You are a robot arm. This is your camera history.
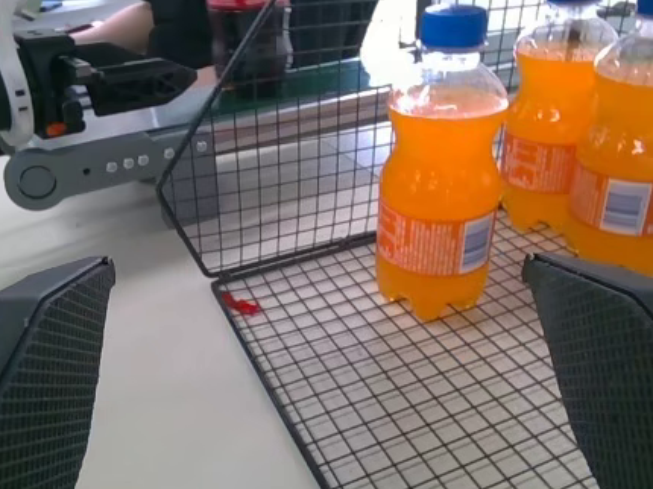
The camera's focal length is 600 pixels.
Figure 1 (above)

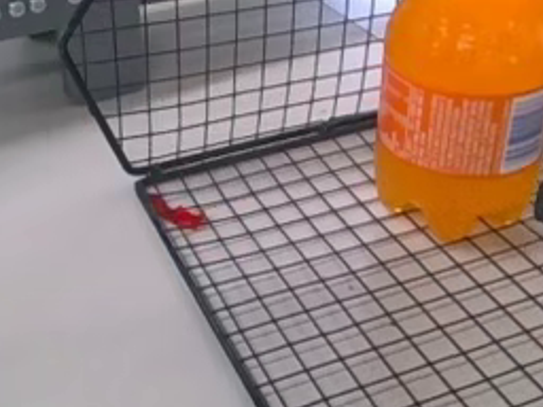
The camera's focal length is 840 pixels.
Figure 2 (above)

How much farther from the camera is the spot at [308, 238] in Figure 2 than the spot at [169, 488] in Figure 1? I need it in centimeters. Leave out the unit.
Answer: 9.1
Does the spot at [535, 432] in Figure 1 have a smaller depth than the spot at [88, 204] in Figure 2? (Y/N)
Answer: Y
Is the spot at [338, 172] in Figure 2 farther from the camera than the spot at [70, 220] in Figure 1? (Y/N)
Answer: N
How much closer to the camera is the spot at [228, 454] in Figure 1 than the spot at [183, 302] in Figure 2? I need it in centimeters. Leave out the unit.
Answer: 4.4
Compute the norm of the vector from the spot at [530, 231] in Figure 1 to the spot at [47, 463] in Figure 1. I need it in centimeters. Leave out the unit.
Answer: 39.9
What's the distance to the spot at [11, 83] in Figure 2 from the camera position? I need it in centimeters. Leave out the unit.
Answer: 44.7
